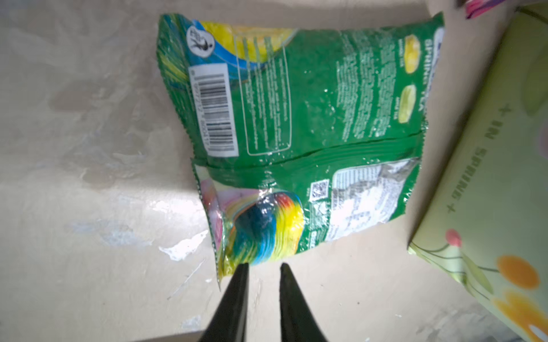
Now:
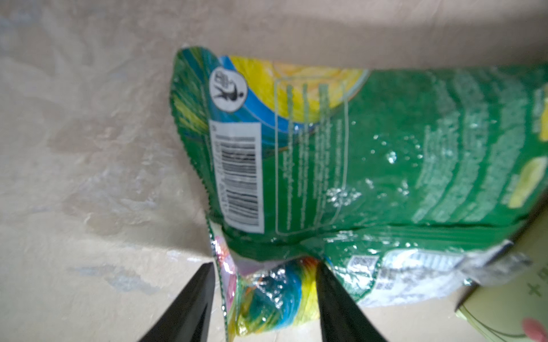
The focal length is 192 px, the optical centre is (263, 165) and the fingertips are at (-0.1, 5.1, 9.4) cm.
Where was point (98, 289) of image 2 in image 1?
[93, 247]
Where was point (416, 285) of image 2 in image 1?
[360, 199]
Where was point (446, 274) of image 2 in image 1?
[376, 185]
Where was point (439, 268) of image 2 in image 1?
[369, 179]
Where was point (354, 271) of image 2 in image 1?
[315, 200]
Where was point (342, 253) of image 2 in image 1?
[304, 183]
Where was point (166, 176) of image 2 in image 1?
[153, 131]
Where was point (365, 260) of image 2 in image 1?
[320, 186]
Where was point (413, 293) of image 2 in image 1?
[362, 211]
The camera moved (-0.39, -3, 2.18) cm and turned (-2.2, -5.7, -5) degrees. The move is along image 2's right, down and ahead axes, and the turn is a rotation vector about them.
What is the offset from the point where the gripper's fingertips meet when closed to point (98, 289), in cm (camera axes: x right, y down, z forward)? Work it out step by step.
Match in image 1: (93, 247)
Lens distortion: small
Corrected for the turn = (93, 247) rotated by (2.2, 5.7, 5) degrees = (121, 220)
Disparity in y = 220 − 289 = -69 px
Pixels from centre = 220 − 165 = 55 px
Depth = (focal length × move down − pixels from centre × move ahead) / disparity = (192 × (-3) − 55 × 2.18) / (-69) = (-576 − 119.9) / (-69) = -695.9 / (-69) = 10.1 cm
Right of the camera ≈ -8.7 cm
Down from the camera ≈ 6.2 cm
Offset = (right, down, depth) − fingertips = (-8.7, 6.2, 10.1) − (-0.1, 5.1, 9.4) = (-8.6, 1.1, 0.7) cm
Between the fingers? no
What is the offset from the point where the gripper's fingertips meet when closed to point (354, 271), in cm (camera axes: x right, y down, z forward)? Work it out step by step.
Match in image 1: (315, 200)
Lens distortion: small
Corrected for the turn = (315, 200) rotated by (2.2, 5.7, 5) degrees = (333, 199)
Disparity in y = 199 − 271 = -72 px
Pixels from centre = 199 − 165 = 34 px
Depth = (focal length × move down − pixels from centre × move ahead) / disparity = (192 × (-3) − 34 × 2.18) / (-72) = (-576 − 74.12) / (-72) = -650.12 / (-72) = 9.0 cm
Right of the camera ≈ 4.3 cm
Down from the camera ≈ 4.7 cm
Offset = (right, down, depth) − fingertips = (4.3, 4.7, 9.0) − (-0.1, 5.1, 9.4) = (4.4, -0.4, -0.4) cm
Between the fingers? maybe
